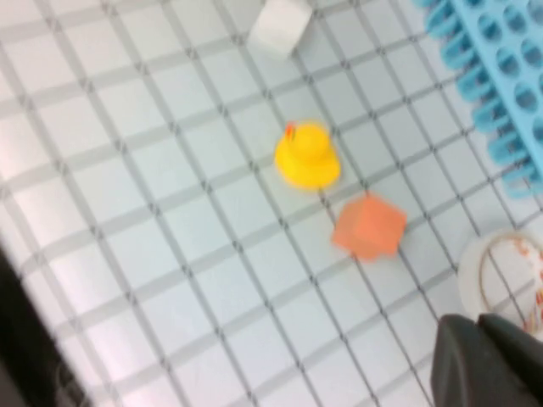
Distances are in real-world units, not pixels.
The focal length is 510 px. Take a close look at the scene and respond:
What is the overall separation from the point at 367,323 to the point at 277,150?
14.9 centimetres

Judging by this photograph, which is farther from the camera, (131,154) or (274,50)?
(274,50)

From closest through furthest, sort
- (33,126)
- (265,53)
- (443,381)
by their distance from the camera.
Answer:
(443,381) < (33,126) < (265,53)

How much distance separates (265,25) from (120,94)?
0.406 feet

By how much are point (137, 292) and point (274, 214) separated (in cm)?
11.4

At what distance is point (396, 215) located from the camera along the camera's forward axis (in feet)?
1.228

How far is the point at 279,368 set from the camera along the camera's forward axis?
36.1 centimetres

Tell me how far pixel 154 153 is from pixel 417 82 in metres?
0.244

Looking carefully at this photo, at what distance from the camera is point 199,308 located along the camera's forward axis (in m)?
0.350

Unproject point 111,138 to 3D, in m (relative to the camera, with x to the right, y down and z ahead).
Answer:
(-0.105, -0.049, 0.353)

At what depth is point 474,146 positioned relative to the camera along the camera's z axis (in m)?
0.465

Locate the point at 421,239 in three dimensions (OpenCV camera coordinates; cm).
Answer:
(12.9, 2.5, 42.4)

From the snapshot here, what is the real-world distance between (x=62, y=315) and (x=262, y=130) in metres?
0.193

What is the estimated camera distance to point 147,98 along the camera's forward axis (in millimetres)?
368

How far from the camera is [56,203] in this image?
0.333 m

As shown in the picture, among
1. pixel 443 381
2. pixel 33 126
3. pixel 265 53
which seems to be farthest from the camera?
pixel 265 53

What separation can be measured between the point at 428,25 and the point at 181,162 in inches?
10.63

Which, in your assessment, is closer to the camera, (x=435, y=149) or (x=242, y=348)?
(x=242, y=348)

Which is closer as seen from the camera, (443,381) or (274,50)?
(443,381)

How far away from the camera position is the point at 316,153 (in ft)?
1.196

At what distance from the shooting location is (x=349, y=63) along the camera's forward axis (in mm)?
436

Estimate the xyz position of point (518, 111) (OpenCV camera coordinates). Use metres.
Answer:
(0.212, -0.082, 0.431)

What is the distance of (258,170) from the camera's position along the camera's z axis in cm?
38.6
